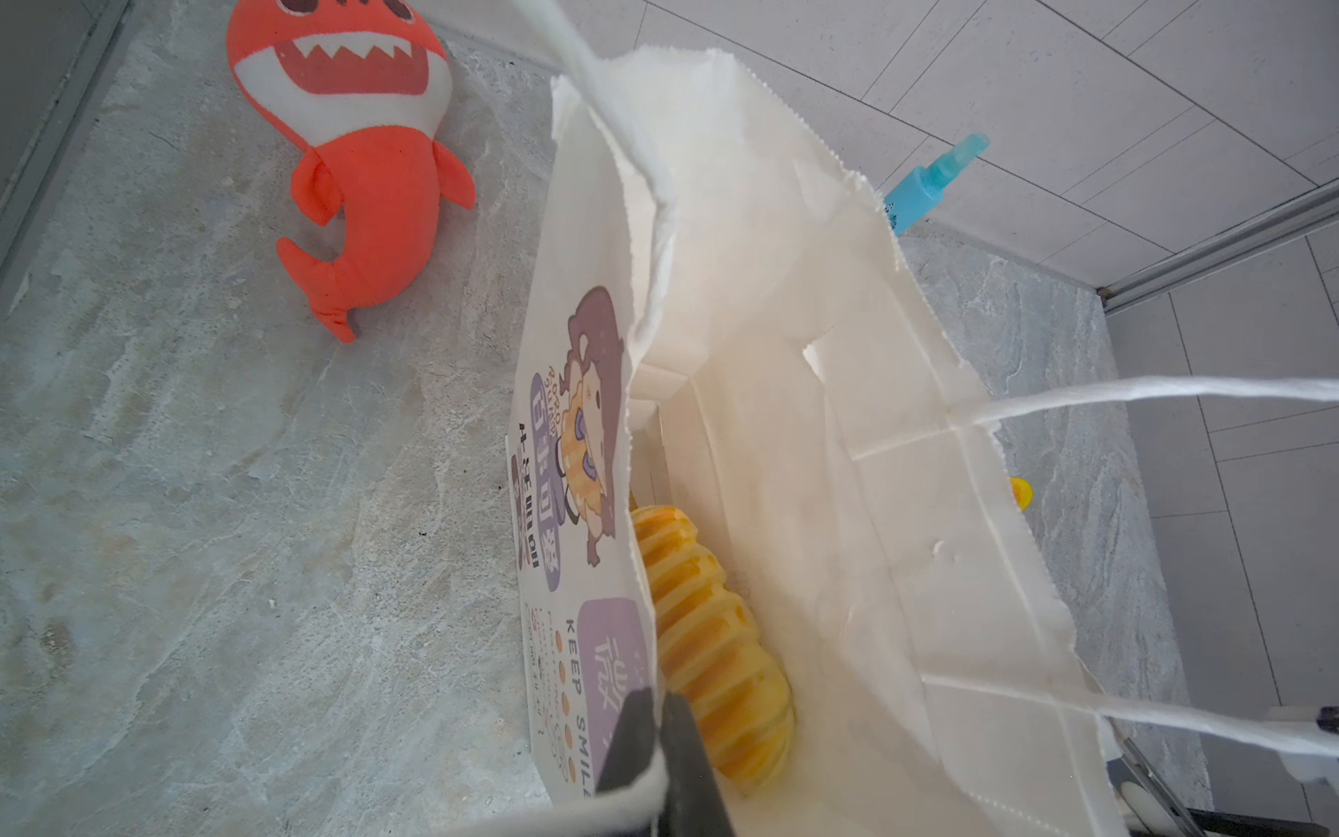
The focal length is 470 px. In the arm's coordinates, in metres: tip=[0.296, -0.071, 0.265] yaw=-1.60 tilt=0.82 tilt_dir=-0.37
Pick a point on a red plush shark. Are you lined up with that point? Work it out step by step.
Red plush shark: pixel (341, 71)
Spot straight below the gripper: (589, 679)
Gap right in the image ≈ -0.135 m
Gap up in the image ≈ 0.307 m
Image right, in the arm's axes = (cos(yaw), sin(yaw)) = (cos(-1.60), sin(-1.60)) = (-0.029, -1.000)
Image up, in the arm's axes = (-sin(yaw), cos(yaw)) = (1.000, -0.029)
Move = gap right * image right + gap up * image up = -0.135 * (-0.029, -1.000) + 0.307 * (1.000, -0.029) = (0.311, 0.126) m
New position = tip + move = (0.296, -0.071) + (0.311, 0.126) = (0.607, 0.055) m
Length of the move = sqrt(0.311^2 + 0.126^2) = 0.336 m
Lined up (within 0.02 m)? 0.336 >= 0.02, so no
